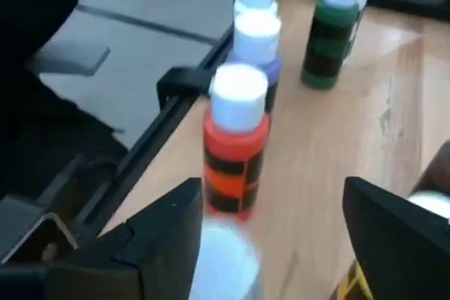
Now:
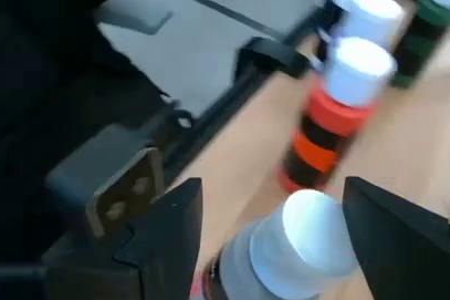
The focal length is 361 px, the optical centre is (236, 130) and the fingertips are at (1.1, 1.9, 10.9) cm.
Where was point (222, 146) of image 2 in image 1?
[153, 181]
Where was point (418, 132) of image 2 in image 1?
[342, 131]
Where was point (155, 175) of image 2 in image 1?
[65, 234]
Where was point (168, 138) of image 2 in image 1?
[82, 192]
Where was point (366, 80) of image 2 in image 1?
[249, 106]
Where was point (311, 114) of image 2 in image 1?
[208, 148]
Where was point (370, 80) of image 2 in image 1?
[253, 105]
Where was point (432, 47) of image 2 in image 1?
[344, 44]
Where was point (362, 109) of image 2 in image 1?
[256, 131]
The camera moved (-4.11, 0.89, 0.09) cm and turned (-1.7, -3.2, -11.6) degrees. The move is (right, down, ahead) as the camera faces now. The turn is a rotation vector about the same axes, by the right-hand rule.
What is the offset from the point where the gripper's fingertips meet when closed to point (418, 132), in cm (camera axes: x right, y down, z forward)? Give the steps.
Same point in image 1: (342, 131)
Lens distortion: small
Corrected for the turn = (342, 131) rotated by (1.7, 3.2, 11.6) degrees = (363, 144)
Parallax in x = 363 - 418 = -55 px
Pixels from centre = 363 - 236 = 127 px
Depth = (focal length * move right - pixels from centre * move ahead) / parallax = (361 * (-4.11) - 127 * 0.09) / (-55) = (-1483.71 - 11.43) / (-55) = -1495.14 / (-55) = 27.2 cm
Right of the camera = (x - centre x) * depth / focal length = (418 - 236) * 27.2 / 361 = 13.7 cm
Down from the camera = (y - centre y) * depth / focal length = (132 - 130) * 27.2 / 361 = 0.2 cm
Offset = (right, down, depth) - fingertips = (13.7, 0.2, 27.2) - (1.1, 1.9, 10.9) = (12.6, -1.7, 16.3) cm
If I closed now, would that point be between the fingertips? no
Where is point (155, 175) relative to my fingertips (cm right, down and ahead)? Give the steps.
Same point in image 1: (65, 234)
Lens distortion: small
Corrected for the turn = (65, 234) rotated by (1.7, 3.2, 11.6) degrees = (74, 187)
Parallax in x = 74 - 155 = -81 px
Pixels from centre = 74 - 236 = -162 px
Depth = (focal length * move right - pixels from centre * move ahead) / parallax = (361 * (-4.11) - (-162) * 0.09) / (-81) = (-1483.71 - (-14.58)) / (-81) = -1469.13 / (-81) = 18.1 cm
Right of the camera = (x - centre x) * depth / focal length = (155 - 236) * 18.1 / 361 = -4.1 cm
Down from the camera = (y - centre y) * depth / focal length = (175 - 130) * 18.1 / 361 = 2.3 cm
Offset = (right, down, depth) - fingertips = (-4.1, 2.3, 18.1) - (1.1, 1.9, 10.9) = (-5.2, 0.4, 7.2) cm
If I closed now, would that point be between the fingertips? no
